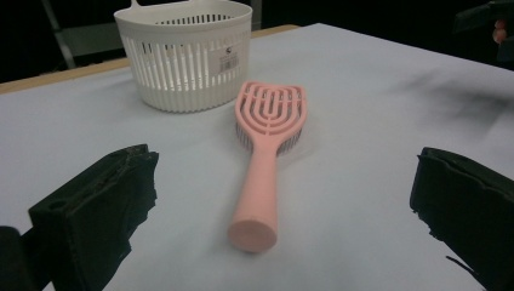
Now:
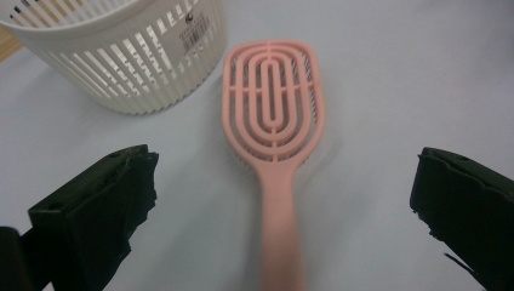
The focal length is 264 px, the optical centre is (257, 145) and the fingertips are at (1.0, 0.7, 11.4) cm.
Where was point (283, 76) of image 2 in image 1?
[281, 96]
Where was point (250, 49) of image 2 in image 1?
[262, 83]
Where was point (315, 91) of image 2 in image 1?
[301, 104]
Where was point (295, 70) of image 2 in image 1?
[290, 97]
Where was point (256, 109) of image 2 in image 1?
[259, 107]
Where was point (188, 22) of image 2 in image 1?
[227, 52]
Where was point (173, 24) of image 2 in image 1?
[219, 48]
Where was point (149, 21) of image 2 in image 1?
[206, 39]
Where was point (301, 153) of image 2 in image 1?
[287, 131]
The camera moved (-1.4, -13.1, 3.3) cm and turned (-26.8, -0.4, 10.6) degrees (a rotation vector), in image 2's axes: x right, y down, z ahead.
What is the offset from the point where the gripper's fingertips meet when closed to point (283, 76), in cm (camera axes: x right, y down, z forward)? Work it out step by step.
Match in image 1: (281, 96)
Lens distortion: small
Corrected for the turn = (281, 96) rotated by (26.8, 0.4, -10.6) degrees = (264, -61)
Disparity in y = -61 - 76 = -137 px
Pixels from centre = -61 - 145 = -206 px
Depth = (focal length · move down - pixels from centre · move ahead) / disparity = (264 · (-13.1) - (-206) · 3.3) / (-137) = (-3458.4 - (-679.8)) / (-137) = -2778.6 / (-137) = 20.3 cm
Right of the camera = (x - centre x) · depth / focal length = (283 - 257) · 20.3 / 264 = 2.0 cm
Down from the camera = (y - centre y) · depth / focal length = (76 - 145) · 20.3 / 264 = -5.3 cm
Offset = (right, down, depth) - fingertips = (2.0, -5.3, 20.3) - (1.0, 0.7, 11.4) = (1.0, -6.0, 8.9) cm
Between the fingers? no
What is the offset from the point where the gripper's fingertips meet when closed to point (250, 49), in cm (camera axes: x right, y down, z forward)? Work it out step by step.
Match in image 1: (262, 83)
Lens distortion: small
Corrected for the turn = (262, 83) rotated by (26.8, 0.4, -10.6) degrees = (237, -76)
Disparity in y = -76 - 49 = -125 px
Pixels from centre = -76 - 145 = -221 px
Depth = (focal length · move down - pixels from centre · move ahead) / disparity = (264 · (-13.1) - (-221) · 3.3) / (-125) = (-3458.4 - (-729.3)) / (-125) = -2729.1 / (-125) = 21.8 cm
Right of the camera = (x - centre x) · depth / focal length = (250 - 257) · 21.8 / 264 = -0.6 cm
Down from the camera = (y - centre y) · depth / focal length = (49 - 145) · 21.8 / 264 = -7.9 cm
Offset = (right, down, depth) - fingertips = (-0.6, -7.9, 21.8) - (1.0, 0.7, 11.4) = (-1.6, -8.6, 10.4) cm
Between the fingers? no
